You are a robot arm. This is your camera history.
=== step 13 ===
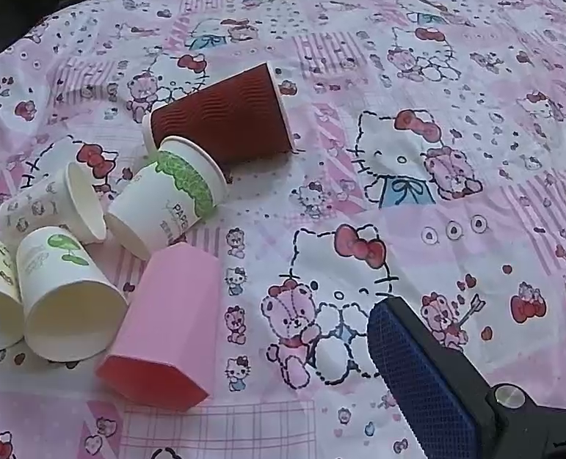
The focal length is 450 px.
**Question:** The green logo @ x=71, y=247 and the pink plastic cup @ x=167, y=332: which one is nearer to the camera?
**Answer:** the pink plastic cup

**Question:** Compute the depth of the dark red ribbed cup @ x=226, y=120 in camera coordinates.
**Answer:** 37.9 cm

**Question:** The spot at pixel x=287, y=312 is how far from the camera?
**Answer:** 31.6 cm

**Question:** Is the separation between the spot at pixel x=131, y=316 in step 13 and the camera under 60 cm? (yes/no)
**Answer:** yes

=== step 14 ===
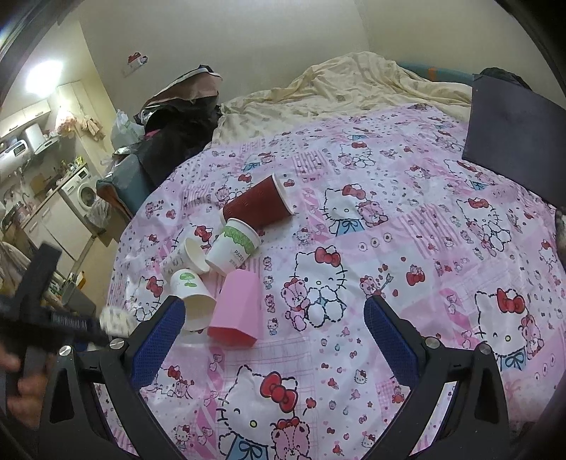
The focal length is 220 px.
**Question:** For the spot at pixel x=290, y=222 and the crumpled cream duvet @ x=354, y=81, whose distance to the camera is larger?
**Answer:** the crumpled cream duvet @ x=354, y=81

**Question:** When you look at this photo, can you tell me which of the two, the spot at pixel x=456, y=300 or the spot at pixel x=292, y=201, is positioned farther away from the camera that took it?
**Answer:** the spot at pixel x=292, y=201

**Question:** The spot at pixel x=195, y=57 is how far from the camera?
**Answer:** 113.2 cm

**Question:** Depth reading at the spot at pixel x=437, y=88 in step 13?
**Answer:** 48.3 cm

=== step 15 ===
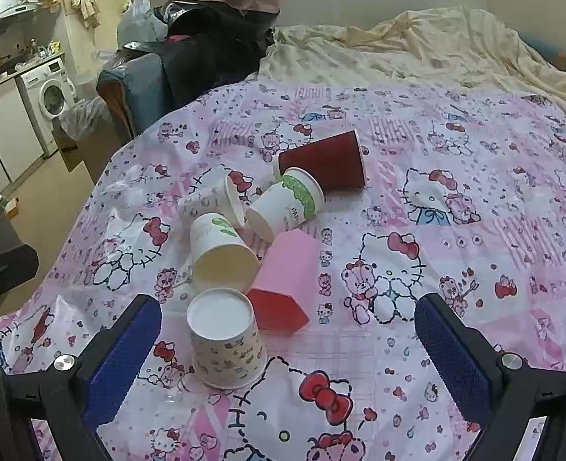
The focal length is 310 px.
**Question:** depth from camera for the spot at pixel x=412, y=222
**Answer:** 39.5 cm

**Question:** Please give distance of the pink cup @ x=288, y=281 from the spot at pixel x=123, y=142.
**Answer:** 55.7 cm

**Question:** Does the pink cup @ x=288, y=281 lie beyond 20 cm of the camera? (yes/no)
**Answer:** yes

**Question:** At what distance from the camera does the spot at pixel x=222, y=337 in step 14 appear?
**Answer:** 25.4 cm

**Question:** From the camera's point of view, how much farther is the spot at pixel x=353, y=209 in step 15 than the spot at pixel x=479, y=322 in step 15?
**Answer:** 16.1 cm

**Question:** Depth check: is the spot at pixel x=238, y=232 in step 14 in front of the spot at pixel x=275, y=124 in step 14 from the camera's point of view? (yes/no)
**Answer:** yes

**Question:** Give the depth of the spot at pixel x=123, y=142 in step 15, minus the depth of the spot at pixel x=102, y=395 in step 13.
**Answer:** 34.8 cm

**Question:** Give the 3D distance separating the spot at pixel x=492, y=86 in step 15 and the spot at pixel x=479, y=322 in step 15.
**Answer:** 96.9 cm

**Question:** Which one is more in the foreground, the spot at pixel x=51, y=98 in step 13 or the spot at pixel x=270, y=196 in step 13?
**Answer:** the spot at pixel x=270, y=196 in step 13

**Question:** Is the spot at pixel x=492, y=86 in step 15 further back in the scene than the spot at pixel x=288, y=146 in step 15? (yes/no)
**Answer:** yes

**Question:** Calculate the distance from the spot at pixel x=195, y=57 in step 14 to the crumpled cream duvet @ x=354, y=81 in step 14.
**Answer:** 113.9 cm

